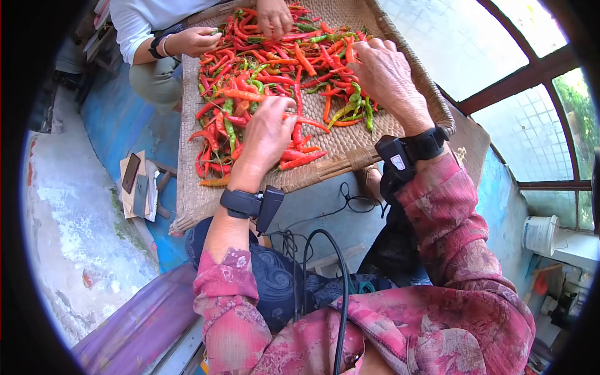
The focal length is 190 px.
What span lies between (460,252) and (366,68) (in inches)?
10.67

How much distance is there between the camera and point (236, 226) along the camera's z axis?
0.241 m

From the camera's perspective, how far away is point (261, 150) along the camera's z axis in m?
0.244

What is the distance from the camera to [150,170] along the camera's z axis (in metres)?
0.538

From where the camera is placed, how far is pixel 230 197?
9.20 inches

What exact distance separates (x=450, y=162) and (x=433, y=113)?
18.8 cm

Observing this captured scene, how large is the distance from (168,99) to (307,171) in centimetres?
54.2

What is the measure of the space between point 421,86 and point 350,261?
2.111ft

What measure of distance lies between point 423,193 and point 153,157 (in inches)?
43.41

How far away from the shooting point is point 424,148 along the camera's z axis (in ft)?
0.700

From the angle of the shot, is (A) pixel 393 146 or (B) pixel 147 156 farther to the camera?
(B) pixel 147 156

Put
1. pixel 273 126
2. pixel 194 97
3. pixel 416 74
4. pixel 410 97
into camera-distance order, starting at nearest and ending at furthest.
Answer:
1. pixel 410 97
2. pixel 273 126
3. pixel 416 74
4. pixel 194 97

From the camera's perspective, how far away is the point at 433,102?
1.010 ft

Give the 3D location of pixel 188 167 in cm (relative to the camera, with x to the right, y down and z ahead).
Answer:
(-29.6, -5.8, 37.5)

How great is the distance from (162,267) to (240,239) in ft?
2.003

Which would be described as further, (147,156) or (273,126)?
(147,156)

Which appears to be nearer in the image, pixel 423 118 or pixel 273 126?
pixel 423 118

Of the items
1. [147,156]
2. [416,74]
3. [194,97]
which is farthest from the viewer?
[147,156]

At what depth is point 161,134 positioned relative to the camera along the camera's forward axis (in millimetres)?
703

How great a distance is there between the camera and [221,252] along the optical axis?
0.224 m

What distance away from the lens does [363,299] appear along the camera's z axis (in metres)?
0.273

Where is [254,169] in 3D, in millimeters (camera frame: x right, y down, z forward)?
(-78, -30, 238)

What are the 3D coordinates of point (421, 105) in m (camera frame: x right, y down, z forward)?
(0.139, -0.114, 0.205)
